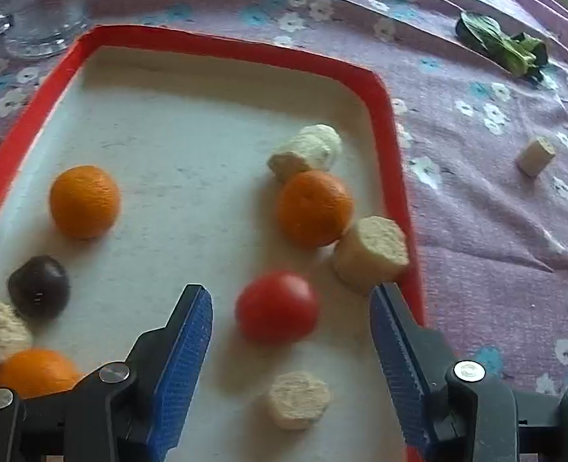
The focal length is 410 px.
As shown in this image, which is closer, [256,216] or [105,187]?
[105,187]

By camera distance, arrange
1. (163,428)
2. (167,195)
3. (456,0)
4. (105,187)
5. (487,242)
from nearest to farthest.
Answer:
1. (163,428)
2. (105,187)
3. (167,195)
4. (487,242)
5. (456,0)

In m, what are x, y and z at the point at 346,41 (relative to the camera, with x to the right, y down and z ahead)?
(0.057, -0.169, 0.336)

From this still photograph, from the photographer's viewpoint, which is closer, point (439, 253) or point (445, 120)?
point (439, 253)

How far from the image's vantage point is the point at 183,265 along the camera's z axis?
0.188m

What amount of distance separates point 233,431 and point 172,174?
0.439 ft

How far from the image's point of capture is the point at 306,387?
0.150 meters

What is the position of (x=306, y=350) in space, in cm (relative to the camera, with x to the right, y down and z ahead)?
(1.0, 5.3, 17.7)

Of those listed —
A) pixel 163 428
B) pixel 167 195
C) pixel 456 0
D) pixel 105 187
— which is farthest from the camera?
pixel 456 0

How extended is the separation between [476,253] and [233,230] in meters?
0.144

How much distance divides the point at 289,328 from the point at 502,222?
17.3 centimetres

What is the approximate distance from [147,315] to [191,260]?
0.034 meters

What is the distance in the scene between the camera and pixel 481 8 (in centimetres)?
44.9

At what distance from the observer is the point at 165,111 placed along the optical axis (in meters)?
0.238

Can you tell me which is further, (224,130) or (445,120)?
(445,120)

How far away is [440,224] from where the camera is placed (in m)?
0.235

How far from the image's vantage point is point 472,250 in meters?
0.228

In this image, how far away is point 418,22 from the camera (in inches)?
15.77

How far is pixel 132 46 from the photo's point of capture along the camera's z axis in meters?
0.247

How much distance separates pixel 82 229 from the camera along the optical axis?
172 mm

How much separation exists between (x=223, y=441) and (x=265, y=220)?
11.1cm

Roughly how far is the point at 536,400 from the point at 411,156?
0.709ft

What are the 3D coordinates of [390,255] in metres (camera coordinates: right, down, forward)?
(0.047, 0.011, 0.178)
